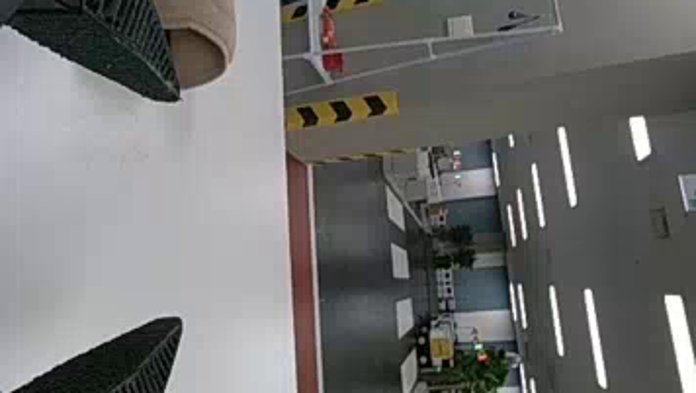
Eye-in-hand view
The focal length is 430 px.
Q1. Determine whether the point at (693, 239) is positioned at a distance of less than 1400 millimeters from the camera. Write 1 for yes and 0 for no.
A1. 0

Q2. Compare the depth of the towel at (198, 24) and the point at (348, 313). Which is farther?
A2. The point at (348, 313)

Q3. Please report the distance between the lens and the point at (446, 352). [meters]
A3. About 8.282 meters

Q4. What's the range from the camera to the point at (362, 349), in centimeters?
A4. About 426.3 centimeters

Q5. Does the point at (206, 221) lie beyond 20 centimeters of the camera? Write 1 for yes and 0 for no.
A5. 1

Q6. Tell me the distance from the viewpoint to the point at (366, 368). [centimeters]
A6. About 427.2 centimeters

